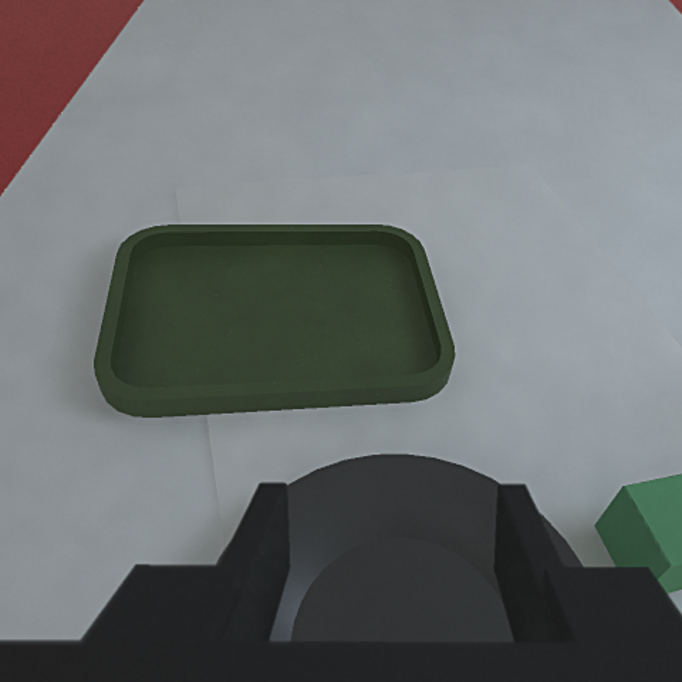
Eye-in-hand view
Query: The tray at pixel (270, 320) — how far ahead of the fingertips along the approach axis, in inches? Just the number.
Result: 8.1
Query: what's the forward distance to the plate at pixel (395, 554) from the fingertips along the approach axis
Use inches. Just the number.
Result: 4.0
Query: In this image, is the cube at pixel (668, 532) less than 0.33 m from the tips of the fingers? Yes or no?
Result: Yes
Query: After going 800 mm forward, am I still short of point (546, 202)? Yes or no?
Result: No
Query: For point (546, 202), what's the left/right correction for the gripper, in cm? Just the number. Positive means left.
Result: -11.3
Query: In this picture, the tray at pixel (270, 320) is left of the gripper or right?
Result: left
